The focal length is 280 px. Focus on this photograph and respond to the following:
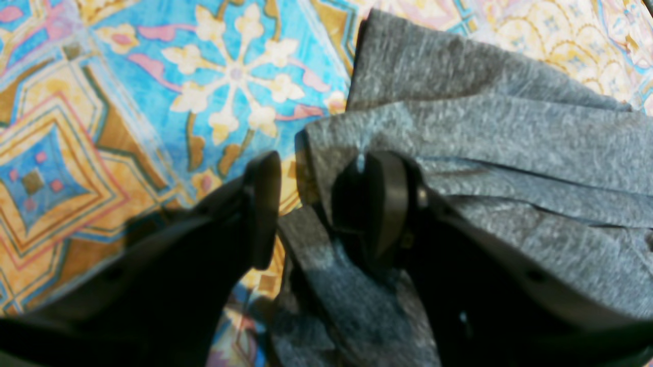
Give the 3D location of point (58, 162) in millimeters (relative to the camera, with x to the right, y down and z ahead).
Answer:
(-112, -10, 112)

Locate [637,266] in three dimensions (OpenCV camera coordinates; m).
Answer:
(0.149, 0.039, 0.132)

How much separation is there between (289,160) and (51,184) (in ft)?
0.32

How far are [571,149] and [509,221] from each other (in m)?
0.07

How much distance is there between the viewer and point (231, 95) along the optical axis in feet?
0.42

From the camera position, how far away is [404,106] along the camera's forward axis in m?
0.12

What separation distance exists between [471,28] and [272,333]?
19.1 cm

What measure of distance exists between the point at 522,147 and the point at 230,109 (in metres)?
0.14

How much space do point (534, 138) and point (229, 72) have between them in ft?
0.50

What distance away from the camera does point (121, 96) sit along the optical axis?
11.8 centimetres

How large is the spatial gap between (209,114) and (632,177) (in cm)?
23.0

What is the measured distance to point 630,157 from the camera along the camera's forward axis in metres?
0.15

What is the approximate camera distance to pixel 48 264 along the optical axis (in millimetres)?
110

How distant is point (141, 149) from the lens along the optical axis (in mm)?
119

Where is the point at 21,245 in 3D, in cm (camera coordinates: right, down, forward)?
(-12.4, 2.4, 10.8)

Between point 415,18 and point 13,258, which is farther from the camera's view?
point 415,18

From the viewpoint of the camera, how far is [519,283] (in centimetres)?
5.5

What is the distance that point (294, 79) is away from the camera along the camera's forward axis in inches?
5.24

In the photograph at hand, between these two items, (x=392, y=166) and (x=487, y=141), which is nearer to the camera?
(x=392, y=166)

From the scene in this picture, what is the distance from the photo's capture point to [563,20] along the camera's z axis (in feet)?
0.56

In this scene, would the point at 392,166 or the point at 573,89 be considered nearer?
the point at 392,166
